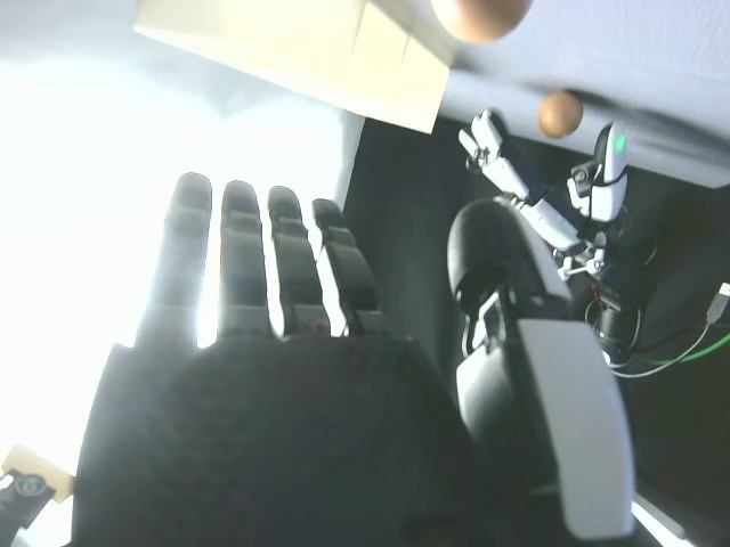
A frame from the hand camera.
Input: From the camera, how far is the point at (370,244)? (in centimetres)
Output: 88.0 centimeters from the camera.
